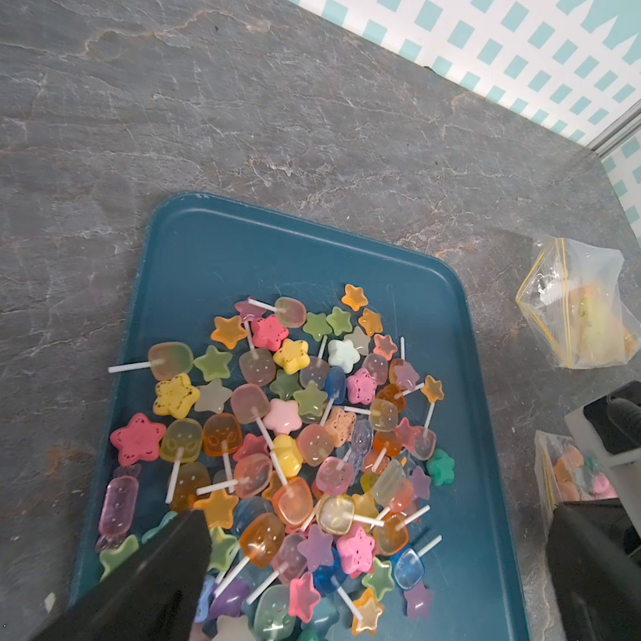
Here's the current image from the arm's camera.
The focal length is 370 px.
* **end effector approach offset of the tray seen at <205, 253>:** 0.186 metres
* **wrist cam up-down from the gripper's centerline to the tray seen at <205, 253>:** up by 0.012 metres
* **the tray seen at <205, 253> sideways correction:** left by 0.116 metres
